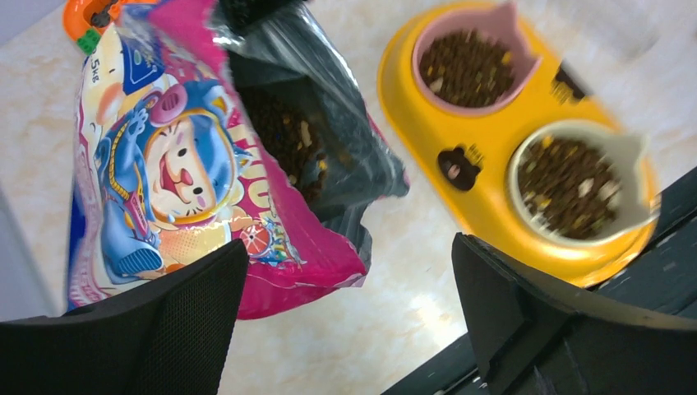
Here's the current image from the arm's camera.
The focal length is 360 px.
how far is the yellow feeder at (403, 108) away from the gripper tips around 296 millimeters
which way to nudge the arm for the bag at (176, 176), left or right left
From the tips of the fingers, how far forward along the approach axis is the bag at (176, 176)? around 77 millimeters
